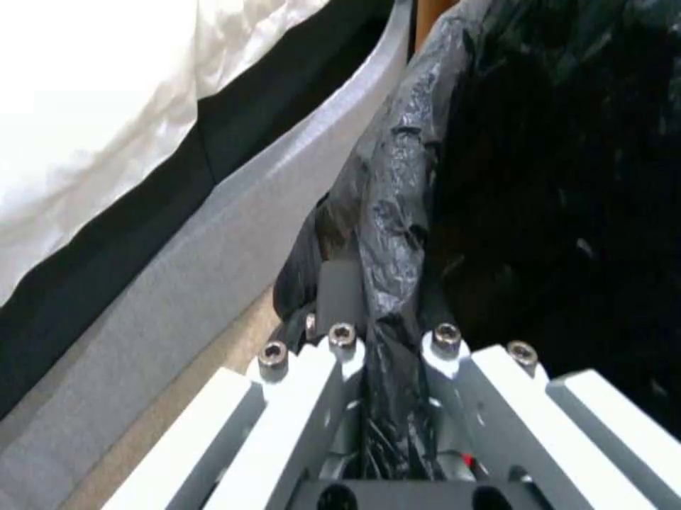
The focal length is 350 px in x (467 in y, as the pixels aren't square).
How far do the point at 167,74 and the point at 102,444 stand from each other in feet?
1.321

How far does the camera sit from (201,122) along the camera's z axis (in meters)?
0.469

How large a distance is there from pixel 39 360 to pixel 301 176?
40.8 cm

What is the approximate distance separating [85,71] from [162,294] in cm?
25.8

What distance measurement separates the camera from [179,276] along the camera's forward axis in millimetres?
495

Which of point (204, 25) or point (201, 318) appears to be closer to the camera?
point (204, 25)

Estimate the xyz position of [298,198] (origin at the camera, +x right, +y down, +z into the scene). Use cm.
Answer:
(-7.9, -7.5, 63.7)

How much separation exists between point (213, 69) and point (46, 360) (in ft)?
1.000

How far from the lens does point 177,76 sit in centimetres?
36.3

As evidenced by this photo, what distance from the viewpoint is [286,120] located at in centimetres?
60.5

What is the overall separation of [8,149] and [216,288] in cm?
32.4

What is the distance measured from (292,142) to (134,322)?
32.3 centimetres

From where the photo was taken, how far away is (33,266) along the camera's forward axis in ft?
1.011

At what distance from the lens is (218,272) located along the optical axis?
549 millimetres

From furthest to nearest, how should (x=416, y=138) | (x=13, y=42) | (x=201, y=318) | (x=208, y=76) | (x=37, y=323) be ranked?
(x=201, y=318) > (x=208, y=76) > (x=37, y=323) > (x=13, y=42) > (x=416, y=138)

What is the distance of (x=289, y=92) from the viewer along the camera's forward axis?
0.595 m

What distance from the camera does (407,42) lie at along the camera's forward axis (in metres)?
0.910

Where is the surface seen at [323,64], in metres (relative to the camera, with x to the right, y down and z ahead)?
(-0.032, -0.265, 0.648)

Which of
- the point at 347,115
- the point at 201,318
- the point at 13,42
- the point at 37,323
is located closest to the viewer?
the point at 13,42

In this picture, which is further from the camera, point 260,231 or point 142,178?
point 260,231

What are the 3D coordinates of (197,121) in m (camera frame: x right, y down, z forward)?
(-0.194, -0.133, 0.464)

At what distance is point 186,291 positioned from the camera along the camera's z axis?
1.687ft

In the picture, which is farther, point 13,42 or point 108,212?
point 108,212
